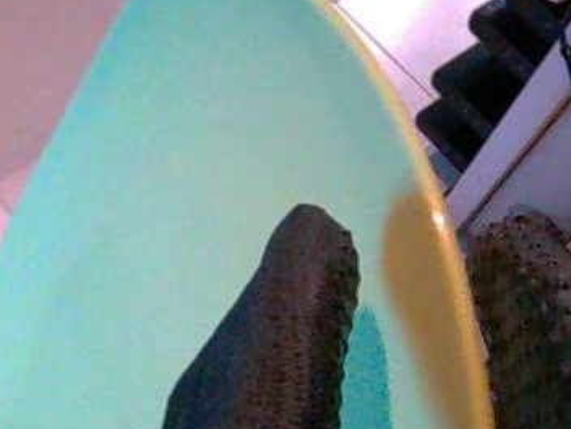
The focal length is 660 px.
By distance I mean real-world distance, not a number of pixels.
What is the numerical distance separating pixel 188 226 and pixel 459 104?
632mm

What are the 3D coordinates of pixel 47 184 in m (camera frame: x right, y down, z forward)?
(-0.081, -0.011, 0.238)

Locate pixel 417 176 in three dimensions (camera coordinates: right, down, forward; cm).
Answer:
(2.1, -0.6, 10.0)

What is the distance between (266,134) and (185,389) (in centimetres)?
8.5

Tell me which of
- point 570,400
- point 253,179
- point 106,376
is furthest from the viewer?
point 106,376

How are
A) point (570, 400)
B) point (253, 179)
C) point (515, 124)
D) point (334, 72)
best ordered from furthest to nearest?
point (515, 124) > point (253, 179) > point (334, 72) > point (570, 400)

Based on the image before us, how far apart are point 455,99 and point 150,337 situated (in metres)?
0.64

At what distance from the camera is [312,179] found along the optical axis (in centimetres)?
13.1

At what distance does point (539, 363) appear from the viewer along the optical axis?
2.77 inches

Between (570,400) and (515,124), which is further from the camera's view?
(515,124)

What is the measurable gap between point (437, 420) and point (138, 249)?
0.12 meters

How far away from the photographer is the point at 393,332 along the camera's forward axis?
0.11 meters

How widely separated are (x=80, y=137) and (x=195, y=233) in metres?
0.08

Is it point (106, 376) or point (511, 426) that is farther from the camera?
point (106, 376)

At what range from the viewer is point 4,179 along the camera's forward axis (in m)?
0.86

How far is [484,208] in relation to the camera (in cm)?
79.1

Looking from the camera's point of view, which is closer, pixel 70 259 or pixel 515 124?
pixel 70 259

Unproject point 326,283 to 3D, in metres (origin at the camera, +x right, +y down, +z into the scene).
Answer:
(0.005, 0.009, 0.081)

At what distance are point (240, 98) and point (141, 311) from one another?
6.6 centimetres

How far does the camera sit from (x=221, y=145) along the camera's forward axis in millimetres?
165

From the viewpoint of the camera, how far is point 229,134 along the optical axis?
6.37 inches

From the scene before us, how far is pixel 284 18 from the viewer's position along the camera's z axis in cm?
13.4

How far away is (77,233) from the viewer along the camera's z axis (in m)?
0.22
